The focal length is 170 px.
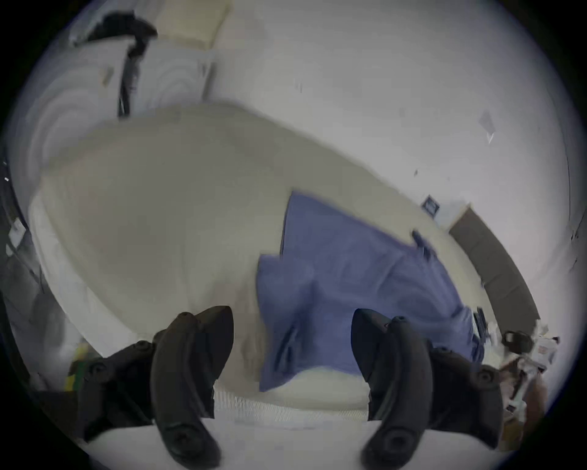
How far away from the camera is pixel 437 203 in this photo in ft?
3.493

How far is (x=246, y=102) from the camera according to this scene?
93.2 cm

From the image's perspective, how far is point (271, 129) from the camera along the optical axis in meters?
0.753

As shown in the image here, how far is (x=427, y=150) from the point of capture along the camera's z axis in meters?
0.867

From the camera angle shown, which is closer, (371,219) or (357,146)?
(371,219)

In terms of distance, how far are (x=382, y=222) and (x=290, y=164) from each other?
33.1cm

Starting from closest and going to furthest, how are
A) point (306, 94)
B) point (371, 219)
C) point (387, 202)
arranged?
1. point (371, 219)
2. point (387, 202)
3. point (306, 94)

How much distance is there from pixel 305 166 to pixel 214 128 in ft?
1.120

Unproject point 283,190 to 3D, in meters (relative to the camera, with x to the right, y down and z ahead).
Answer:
(-0.023, -0.097, 0.363)

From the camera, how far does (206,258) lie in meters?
0.196

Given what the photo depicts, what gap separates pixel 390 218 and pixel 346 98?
81.4 cm

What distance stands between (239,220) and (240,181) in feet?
0.353

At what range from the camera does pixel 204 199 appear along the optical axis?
0.255 meters

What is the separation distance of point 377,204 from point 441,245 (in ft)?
1.948

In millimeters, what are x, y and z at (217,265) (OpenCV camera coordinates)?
(-93, 36, 197)

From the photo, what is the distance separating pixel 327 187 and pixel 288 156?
6.91 inches

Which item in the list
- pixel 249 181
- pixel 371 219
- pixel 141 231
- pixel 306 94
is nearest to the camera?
pixel 141 231

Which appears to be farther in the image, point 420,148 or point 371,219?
point 420,148

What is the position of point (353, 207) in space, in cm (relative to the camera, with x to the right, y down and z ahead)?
(16.6, -8.0, 46.3)

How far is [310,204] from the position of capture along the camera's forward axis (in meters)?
0.361

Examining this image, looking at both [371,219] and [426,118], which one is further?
[426,118]

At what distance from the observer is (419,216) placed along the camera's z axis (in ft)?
3.016

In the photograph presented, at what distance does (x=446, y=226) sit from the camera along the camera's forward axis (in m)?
1.147
